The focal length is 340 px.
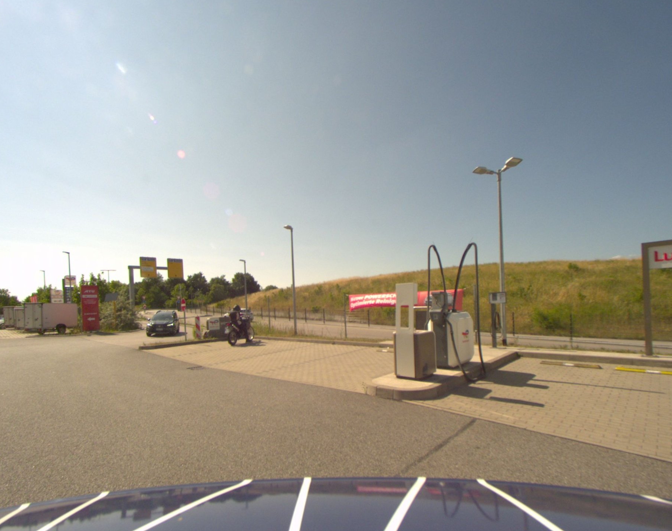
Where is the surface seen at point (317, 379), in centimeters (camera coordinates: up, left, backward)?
(-264, 46, -754)

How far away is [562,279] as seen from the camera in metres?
36.4

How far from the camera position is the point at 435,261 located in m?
7.17

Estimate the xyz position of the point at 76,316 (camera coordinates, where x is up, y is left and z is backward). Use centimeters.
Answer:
(-401, 2096, -2513)

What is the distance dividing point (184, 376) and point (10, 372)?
19.9ft

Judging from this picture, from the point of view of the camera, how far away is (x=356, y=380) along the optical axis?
7305 mm

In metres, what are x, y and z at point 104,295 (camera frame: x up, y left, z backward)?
(-2.87, 22.46, -30.62)

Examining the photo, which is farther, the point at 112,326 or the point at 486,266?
the point at 486,266

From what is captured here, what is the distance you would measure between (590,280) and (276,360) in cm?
3576

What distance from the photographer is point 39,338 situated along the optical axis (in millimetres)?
19930

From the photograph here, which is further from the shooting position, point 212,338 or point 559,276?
point 559,276

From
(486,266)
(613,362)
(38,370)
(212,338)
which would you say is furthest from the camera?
(486,266)

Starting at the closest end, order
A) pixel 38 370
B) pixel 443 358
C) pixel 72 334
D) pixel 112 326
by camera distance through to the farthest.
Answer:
pixel 443 358
pixel 38 370
pixel 72 334
pixel 112 326

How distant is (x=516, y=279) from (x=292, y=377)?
36.3 meters

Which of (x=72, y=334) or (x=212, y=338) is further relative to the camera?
(x=72, y=334)

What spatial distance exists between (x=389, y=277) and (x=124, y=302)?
35.1 meters

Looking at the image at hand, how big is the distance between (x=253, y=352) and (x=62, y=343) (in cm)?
1319

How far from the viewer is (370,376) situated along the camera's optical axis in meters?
7.55

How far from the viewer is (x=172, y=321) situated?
21986 millimetres

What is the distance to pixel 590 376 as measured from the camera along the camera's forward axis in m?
6.89

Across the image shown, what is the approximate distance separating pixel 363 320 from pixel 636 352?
21.0m

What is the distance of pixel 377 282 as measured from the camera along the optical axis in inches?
2001

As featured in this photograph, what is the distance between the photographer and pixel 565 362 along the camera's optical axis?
8.06m
